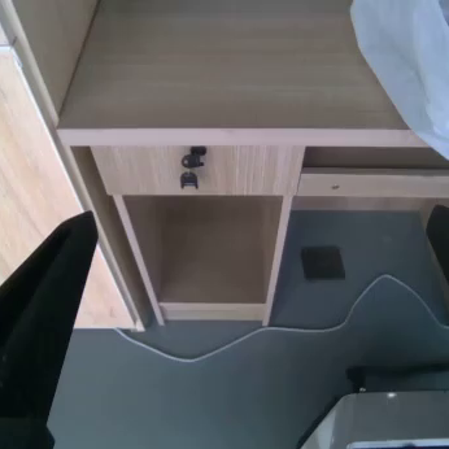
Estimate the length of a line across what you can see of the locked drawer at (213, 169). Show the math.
Actual size ≈ 29.7 cm
Endpoints: (99, 169), (300, 169)
Size in pixels = 300 - 99 = 201 px
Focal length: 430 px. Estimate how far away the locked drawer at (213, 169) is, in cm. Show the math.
Depth = focal length · actual size / size in pixels = 430 · 29.7 / 201 = 63.5 cm
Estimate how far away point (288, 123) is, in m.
0.56
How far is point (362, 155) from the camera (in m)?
0.65
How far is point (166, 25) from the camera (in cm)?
69.1
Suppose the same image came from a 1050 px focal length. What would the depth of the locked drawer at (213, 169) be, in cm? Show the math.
Depth = focal length · actual size / size in pixels = 1050 · 29.7 / 201 = 155.1 cm
